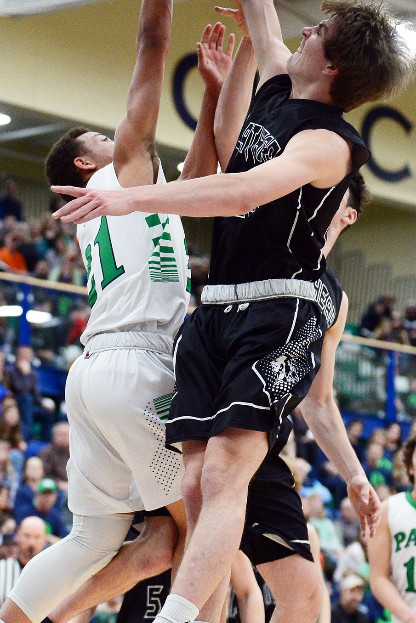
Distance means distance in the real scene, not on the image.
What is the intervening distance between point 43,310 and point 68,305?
0.38 meters

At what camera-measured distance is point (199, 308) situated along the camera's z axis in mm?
3950

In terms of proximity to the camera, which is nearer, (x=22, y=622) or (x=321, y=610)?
(x=22, y=622)

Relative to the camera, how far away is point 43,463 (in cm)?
1063

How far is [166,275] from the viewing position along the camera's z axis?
14.1 ft

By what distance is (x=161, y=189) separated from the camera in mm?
3322

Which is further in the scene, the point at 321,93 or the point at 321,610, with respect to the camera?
the point at 321,610

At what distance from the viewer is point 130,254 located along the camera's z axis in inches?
171

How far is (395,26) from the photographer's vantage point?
378 cm

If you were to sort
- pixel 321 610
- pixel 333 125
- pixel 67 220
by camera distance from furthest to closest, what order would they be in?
pixel 321 610
pixel 333 125
pixel 67 220

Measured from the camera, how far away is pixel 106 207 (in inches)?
127

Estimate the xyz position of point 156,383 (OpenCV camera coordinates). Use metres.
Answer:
(-0.20, 0.29, 4.13)

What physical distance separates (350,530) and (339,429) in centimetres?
844

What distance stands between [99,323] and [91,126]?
37.2 feet

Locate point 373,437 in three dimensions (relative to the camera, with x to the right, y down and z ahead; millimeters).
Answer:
(2356, 1785, 14819)

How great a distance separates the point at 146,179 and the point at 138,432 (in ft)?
3.36

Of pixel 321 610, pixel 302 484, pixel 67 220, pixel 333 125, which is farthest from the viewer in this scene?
pixel 302 484

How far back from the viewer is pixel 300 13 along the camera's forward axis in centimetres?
1618

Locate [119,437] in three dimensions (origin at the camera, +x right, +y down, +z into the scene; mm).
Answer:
(-348, 497, 4092)

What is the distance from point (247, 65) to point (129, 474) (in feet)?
5.86

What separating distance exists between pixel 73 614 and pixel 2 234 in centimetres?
1176

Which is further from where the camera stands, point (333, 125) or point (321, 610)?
point (321, 610)

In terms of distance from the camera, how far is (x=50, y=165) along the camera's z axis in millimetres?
4821
